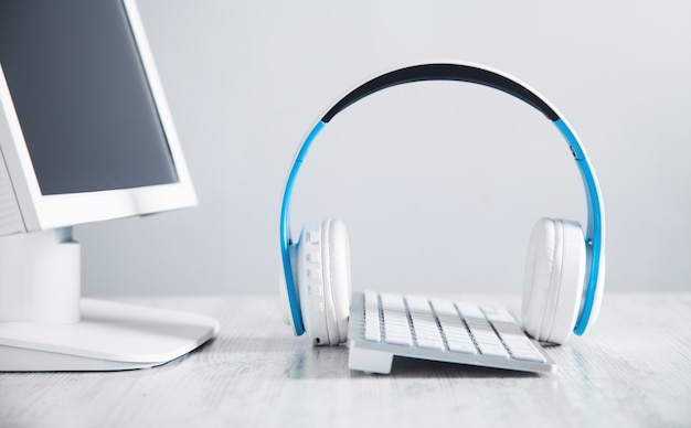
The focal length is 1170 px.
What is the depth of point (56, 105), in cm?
63.8
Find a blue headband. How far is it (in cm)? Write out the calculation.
Position in the image: (486, 81)
Edges: (303, 142), (601, 195)
Size in pixels = sqrt((601 - 303)^2 + (195 - 142)^2) = 303 px
Actual size: about 17.3 cm
Depth = focal length * actual size / size in pixels = 1170 * 17.3 / 303 = 66.8 cm
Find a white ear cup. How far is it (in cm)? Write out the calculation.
Position in the image: (553, 279)
Edges: (548, 341), (559, 218)
Size in pixels = sqrt((559 - 548)^2 + (341 - 218)^2) = 123 px
Actual size: about 7.0 cm
Depth = focal length * actual size / size in pixels = 1170 * 7.0 / 123 = 66.6 cm
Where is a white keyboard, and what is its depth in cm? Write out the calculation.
Position in the image: (438, 333)
Edges: (350, 324), (542, 349)
Size in pixels = sqrt((542 - 350)^2 + (349 - 324)^2) = 194 px
Actual size: about 10.5 cm
Depth = focal length * actual size / size in pixels = 1170 * 10.5 / 194 = 63.3 cm
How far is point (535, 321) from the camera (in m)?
0.674
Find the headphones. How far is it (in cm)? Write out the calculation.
Position in the image: (548, 246)
Edges: (280, 239), (603, 231)
Size in pixels = sqrt((603 - 280)^2 + (239 - 231)^2) = 323 px
Actual size: about 18.3 cm
Depth = focal length * actual size / size in pixels = 1170 * 18.3 / 323 = 66.3 cm
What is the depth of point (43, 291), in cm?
64.2
